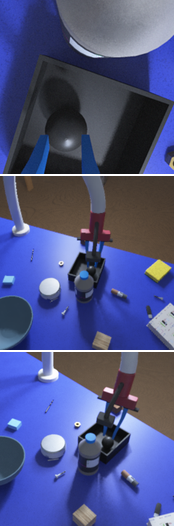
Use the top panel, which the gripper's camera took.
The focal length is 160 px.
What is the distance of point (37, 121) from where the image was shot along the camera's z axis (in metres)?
0.182

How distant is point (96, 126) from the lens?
0.628 ft

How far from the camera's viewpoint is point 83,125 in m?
0.155

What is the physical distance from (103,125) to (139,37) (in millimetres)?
138

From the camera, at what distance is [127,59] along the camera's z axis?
0.608 ft

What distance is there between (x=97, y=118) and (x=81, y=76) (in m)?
0.053

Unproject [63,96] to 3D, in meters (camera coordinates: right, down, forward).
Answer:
(-0.026, 0.011, 0.181)

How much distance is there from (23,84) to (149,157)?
5.83 inches

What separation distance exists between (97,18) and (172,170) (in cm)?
23.0

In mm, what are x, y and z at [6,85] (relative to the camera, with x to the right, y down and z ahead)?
(-88, -1, 174)

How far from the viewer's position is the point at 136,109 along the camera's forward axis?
19.4cm

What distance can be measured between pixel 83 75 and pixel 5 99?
90mm

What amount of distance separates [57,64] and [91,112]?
7.9 cm

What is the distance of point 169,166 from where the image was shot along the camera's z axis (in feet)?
0.708

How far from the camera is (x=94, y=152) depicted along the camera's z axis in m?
0.197

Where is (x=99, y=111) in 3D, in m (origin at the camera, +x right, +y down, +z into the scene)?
(0.015, 0.028, 0.189)

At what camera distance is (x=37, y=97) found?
0.582ft

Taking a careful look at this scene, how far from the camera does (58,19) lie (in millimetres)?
169
